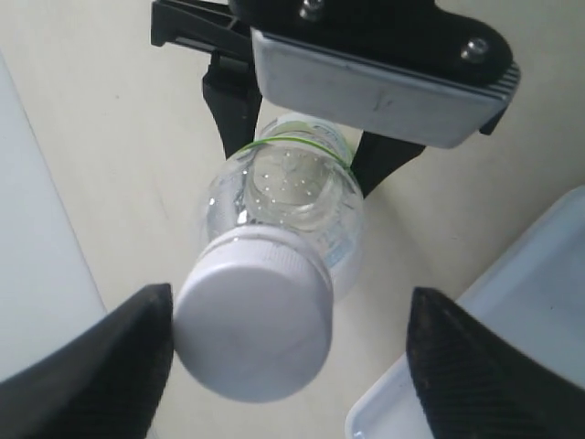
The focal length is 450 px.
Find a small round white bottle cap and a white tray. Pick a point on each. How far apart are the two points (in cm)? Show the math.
Small round white bottle cap: pixel (254, 305), depth ≈ 10.3 cm
White tray: pixel (528, 297), depth ≈ 27.0 cm
Gap in the image plane ≈ 15.4 cm
Depth gap = 27.0 − 10.3 = 16.7 cm
Distance = √(gap in the image plane² + depth gap²) = √(15.4² + 16.7²) = 22.7 cm
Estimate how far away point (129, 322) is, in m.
0.094
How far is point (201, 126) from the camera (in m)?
0.390
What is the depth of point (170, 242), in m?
0.424
